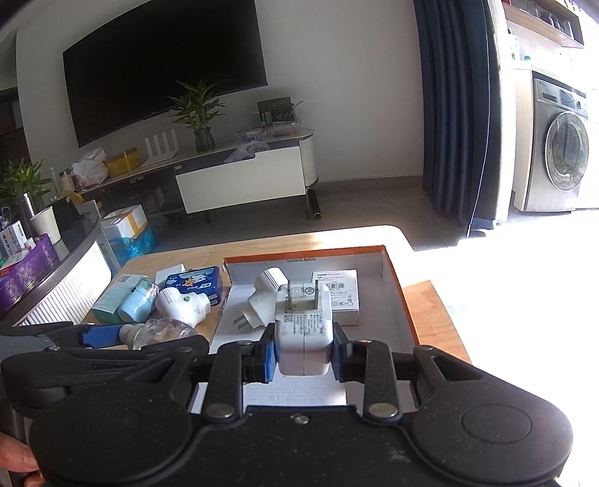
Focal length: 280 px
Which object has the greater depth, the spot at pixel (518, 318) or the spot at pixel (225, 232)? spot at pixel (225, 232)
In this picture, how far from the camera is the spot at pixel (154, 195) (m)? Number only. 1.45
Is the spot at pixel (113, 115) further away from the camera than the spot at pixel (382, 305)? Yes.
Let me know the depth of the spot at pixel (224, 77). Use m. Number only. 1.22
